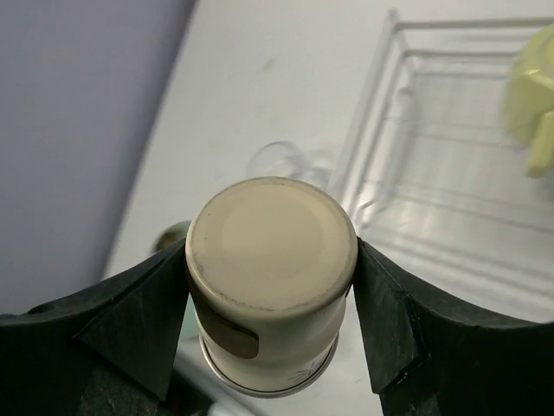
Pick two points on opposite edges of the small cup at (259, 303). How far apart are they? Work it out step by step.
Real size: about 10.3 cm
Endpoints: (240, 391), (287, 178)
Size in the image = sqrt((287 - 240)^2 + (391 - 178)^2) = 218 px
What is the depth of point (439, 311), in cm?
7.4
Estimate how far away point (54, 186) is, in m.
0.628
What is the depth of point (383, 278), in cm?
10.1
